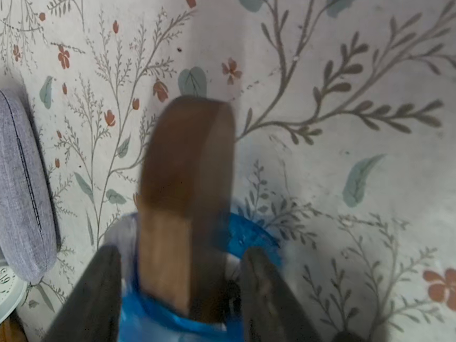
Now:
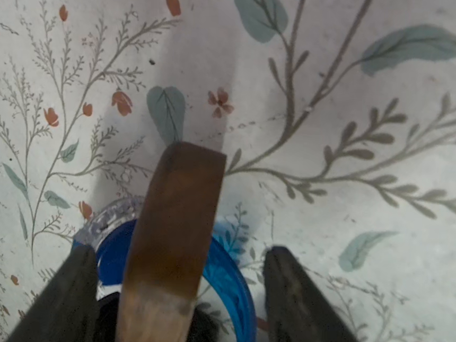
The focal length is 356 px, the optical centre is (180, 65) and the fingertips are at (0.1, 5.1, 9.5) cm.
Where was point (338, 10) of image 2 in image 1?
out of view
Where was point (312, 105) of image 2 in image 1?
[297, 55]
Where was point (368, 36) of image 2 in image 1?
out of view
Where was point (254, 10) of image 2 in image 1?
out of view
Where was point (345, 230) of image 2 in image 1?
[343, 164]
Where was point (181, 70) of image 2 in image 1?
[200, 50]
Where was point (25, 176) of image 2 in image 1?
[91, 180]
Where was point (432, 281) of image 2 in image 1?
[423, 198]
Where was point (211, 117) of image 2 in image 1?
[226, 86]
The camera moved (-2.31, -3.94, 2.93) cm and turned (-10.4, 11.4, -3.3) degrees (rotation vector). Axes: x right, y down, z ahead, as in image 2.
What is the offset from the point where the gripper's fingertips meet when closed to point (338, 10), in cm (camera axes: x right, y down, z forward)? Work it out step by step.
In image 1: out of view, so can't triangulate
Depth ≈ 10.0 cm
Right of the camera = (x - centre x) * depth / focal length = (338 - 180) * 10.0 / 356 = 4.4 cm
Down from the camera = (y - centre y) * depth / focal length = (10 - 65) * 10.0 / 356 = -1.5 cm
Offset = (right, down, depth) - fingertips = (4.4, -1.5, 10.0) - (0.1, 5.1, 9.5) = (4.3, -6.6, 0.5) cm
Would the fingertips close on that exact spot? no
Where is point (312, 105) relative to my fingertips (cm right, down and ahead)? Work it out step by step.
In image 1: (297, 55)
Lens distortion: small
With the camera's turn undone = (297, 55) rotated by (10.4, -11.4, 3.3) degrees = (226, -4)
Shift in y = -4 - 105 = -109 px
Pixels from centre = -4 - 65 = -69 px
Depth = (focal length * move down - pixels from centre * move ahead) / shift = (356 * (-3.94) - (-69) * 2.93) / (-109) = (-1402.64 - (-202.17)) / (-109) = -1200.47 / (-109) = 11.0 cm
Right of the camera = (x - centre x) * depth / focal length = (312 - 180) * 11.0 / 356 = 4.1 cm
Down from the camera = (y - centre y) * depth / focal length = (105 - 65) * 11.0 / 356 = 1.2 cm
Offset = (right, down, depth) - fingertips = (4.1, 1.2, 11.0) - (0.1, 5.1, 9.5) = (4.0, -3.9, 1.5) cm
Would the fingertips close on that exact spot? no
